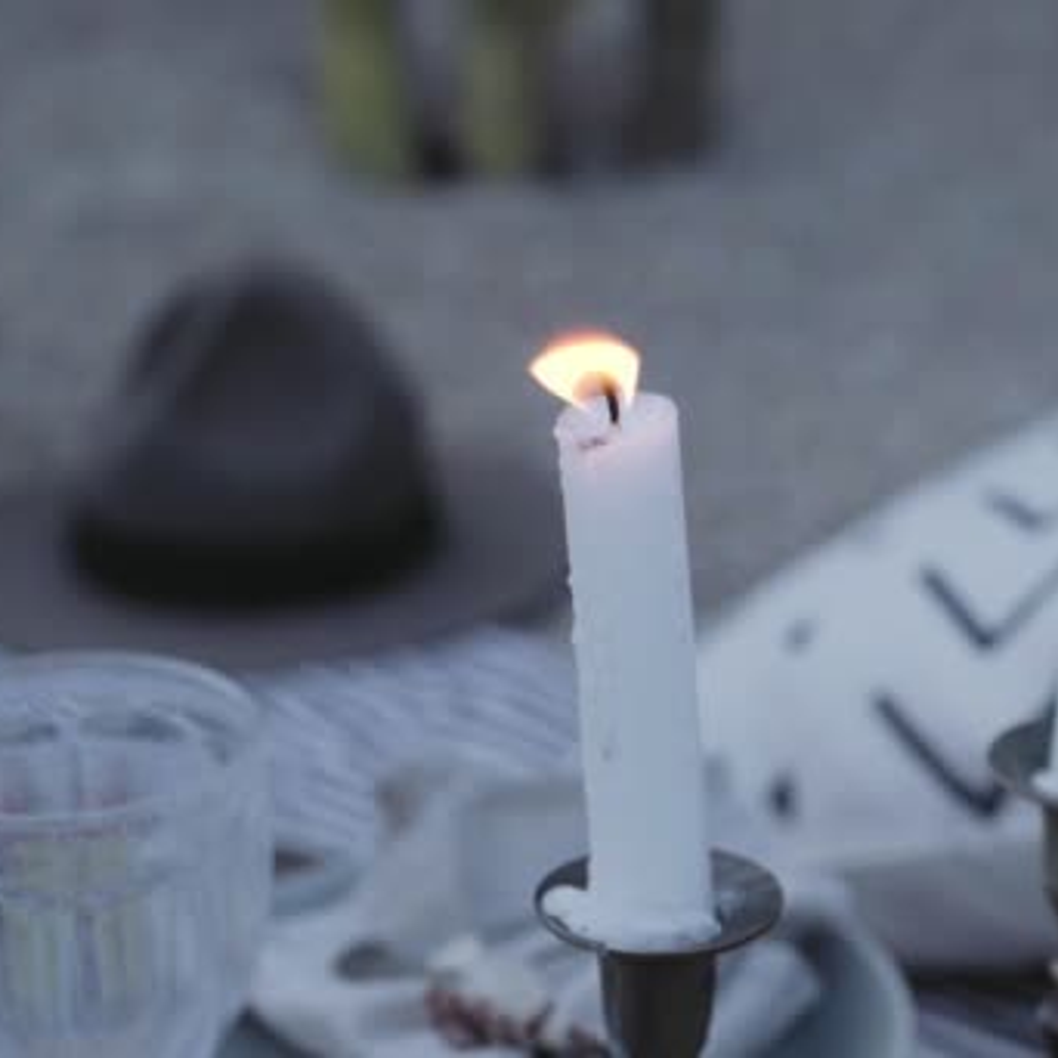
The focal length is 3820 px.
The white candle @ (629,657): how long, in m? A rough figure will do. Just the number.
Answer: 0.12
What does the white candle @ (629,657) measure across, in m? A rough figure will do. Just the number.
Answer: 0.02
